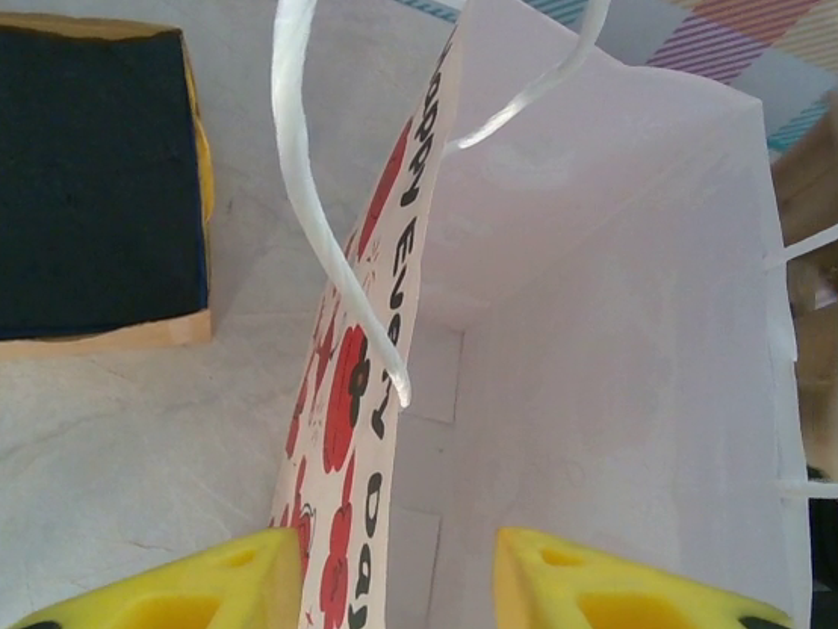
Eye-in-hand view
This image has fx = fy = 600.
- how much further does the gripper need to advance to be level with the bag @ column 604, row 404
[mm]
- About 145 millimetres
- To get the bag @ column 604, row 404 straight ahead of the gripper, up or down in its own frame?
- Down
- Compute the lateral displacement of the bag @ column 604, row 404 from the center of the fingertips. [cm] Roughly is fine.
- Right by 9 centimetres
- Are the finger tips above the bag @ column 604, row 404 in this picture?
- No
